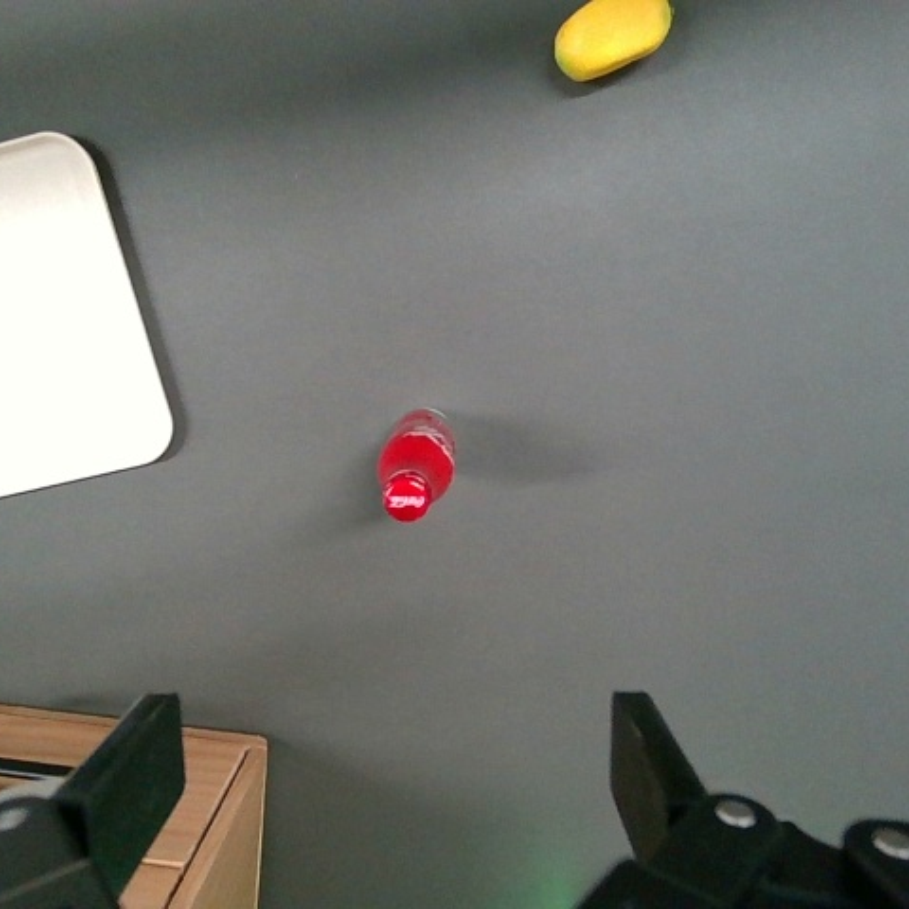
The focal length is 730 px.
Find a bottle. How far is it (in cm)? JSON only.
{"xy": [415, 468], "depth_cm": 45.6}
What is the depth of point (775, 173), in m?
0.56
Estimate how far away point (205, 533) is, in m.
0.62
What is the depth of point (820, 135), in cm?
54.9
